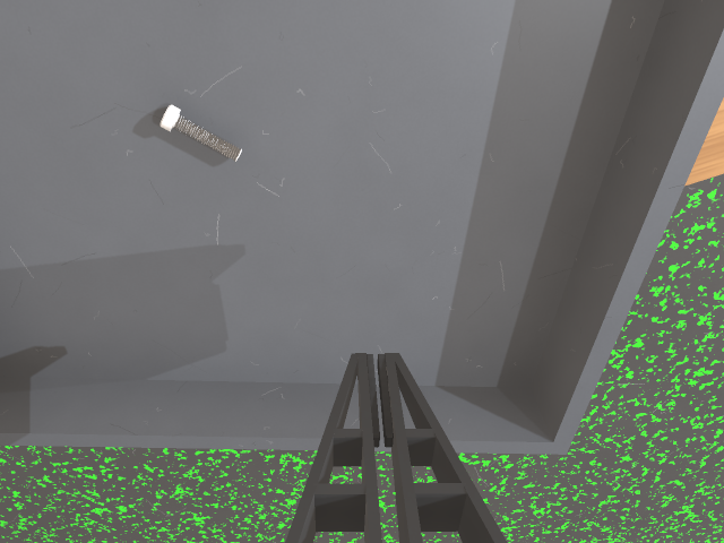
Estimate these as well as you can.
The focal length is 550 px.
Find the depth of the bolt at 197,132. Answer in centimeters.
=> 17.3 cm
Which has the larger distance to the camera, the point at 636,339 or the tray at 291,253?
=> The point at 636,339
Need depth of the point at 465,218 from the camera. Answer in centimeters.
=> 20.3 cm
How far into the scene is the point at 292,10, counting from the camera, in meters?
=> 0.160 m
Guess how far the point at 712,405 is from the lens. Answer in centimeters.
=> 27.4 cm
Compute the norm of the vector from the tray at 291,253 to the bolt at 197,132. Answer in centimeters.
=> 5.7 cm
